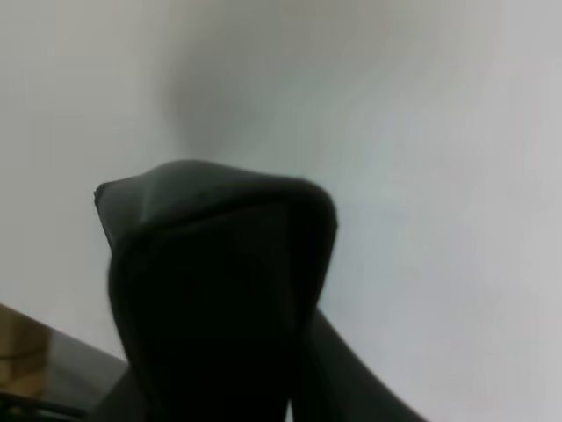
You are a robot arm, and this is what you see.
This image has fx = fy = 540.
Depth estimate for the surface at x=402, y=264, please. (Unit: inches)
12.9 inches

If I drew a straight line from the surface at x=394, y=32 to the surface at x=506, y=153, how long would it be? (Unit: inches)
3.6 inches

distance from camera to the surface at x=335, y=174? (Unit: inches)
13.1 inches

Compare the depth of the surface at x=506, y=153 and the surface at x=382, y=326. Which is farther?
the surface at x=382, y=326

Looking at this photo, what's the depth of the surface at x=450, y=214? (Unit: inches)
12.2 inches

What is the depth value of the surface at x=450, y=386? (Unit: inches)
13.0 inches

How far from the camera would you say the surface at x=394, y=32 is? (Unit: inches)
12.1 inches

